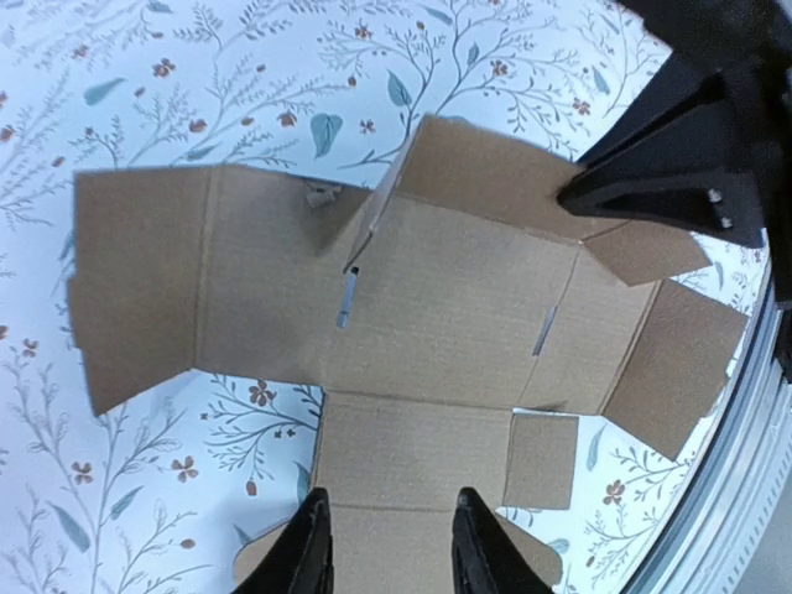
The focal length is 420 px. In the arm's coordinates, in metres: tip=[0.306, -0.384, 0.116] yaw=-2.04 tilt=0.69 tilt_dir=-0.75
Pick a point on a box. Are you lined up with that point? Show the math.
Box: pixel (499, 302)
Where the gripper would land if it went straight down: (341, 444)
Gap right in the image ≈ 0.070 m
Gap up in the image ≈ 0.070 m
Image right, in the arm's axes = (cos(yaw), sin(yaw)) = (cos(-2.04), sin(-2.04)) = (-0.452, -0.892)
Image up, in the arm's axes = (-sin(yaw), cos(yaw)) = (0.892, -0.452)
Move = gap right × image right + gap up × image up = 0.070 × (-0.452, -0.892) + 0.070 × (0.892, -0.452) = (0.031, -0.094) m
Goal = tip + move = (0.306, -0.384) + (0.031, -0.094) = (0.337, -0.478) m
Length of the move = √(0.031² + (-0.094)²) = 0.099 m
Lined up (within 0.02 m)? 0.099 ≥ 0.02, so no
